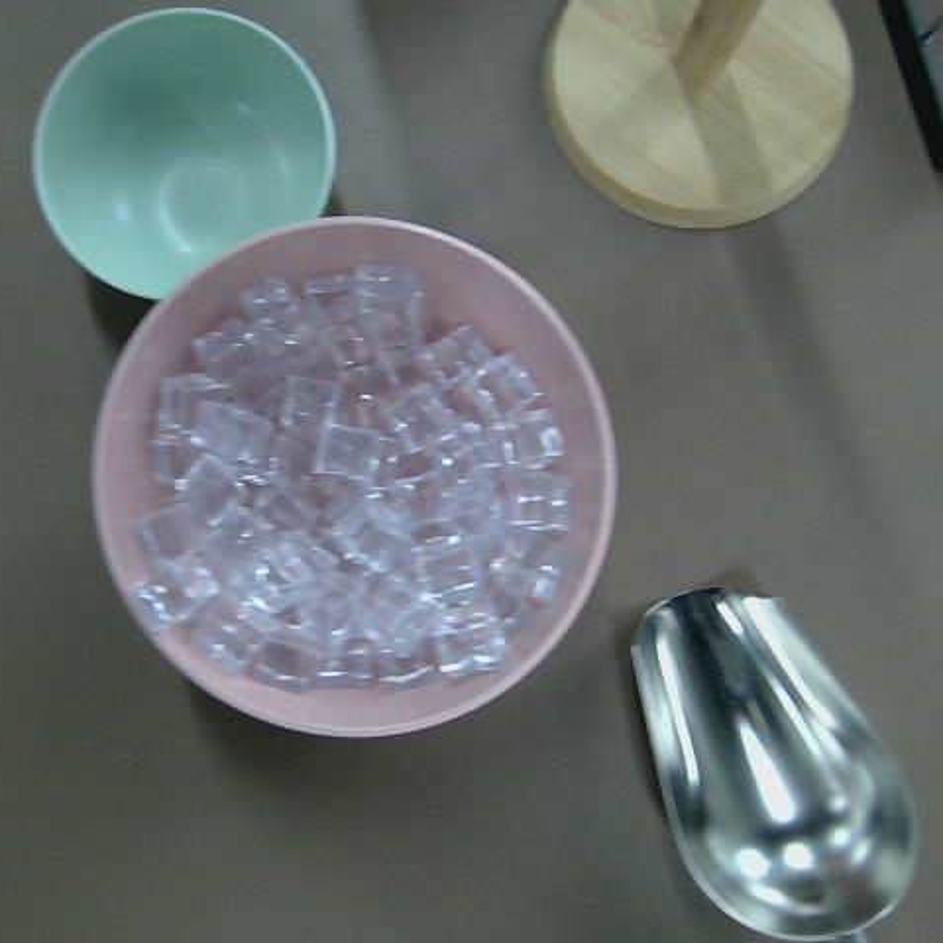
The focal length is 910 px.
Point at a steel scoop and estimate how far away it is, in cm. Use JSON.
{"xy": [788, 800], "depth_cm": 37.1}
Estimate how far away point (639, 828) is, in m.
0.415
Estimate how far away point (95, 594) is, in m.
0.437
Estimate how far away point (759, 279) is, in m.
0.444
